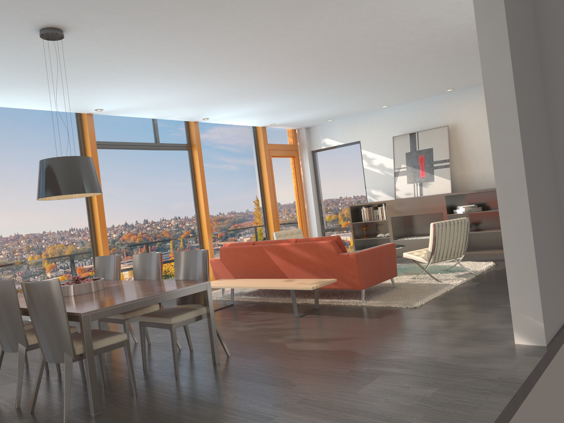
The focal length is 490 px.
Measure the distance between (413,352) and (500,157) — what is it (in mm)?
1658

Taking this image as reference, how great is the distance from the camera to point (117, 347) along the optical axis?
358 cm

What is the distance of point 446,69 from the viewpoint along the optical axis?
7767 millimetres

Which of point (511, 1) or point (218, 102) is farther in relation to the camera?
point (218, 102)

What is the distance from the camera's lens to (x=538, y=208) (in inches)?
152

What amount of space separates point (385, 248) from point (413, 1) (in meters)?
2.92

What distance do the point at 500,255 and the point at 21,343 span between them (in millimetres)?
7387

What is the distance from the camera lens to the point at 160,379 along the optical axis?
3.95 metres

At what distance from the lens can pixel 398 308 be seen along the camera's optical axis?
5.44 meters

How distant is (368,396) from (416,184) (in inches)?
289

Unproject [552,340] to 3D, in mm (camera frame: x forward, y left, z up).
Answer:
(3748, -2077, -1024)

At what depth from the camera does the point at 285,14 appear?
4.80m

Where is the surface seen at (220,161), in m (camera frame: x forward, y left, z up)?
(10.20, 1.29, 0.95)

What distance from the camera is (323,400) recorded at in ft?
10.3

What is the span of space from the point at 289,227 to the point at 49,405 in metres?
8.22

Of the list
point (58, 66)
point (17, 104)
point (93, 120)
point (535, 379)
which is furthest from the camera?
point (93, 120)

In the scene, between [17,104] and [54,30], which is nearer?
[54,30]

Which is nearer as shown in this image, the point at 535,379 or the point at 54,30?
the point at 535,379

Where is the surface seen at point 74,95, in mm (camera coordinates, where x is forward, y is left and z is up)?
(6692, 2849, 1538)

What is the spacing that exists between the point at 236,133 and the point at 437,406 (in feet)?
27.9

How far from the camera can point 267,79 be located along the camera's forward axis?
23.2ft

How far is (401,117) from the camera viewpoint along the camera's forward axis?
10377mm

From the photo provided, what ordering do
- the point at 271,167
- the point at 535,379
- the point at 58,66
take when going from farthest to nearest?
the point at 271,167 → the point at 58,66 → the point at 535,379
